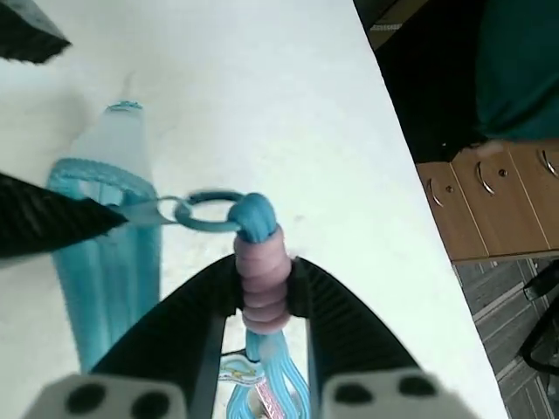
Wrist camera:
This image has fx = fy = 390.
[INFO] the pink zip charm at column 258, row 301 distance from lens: 135 millimetres
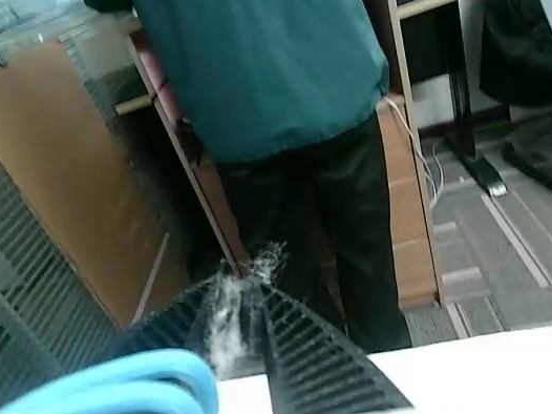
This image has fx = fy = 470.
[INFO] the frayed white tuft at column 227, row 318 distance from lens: 121 millimetres
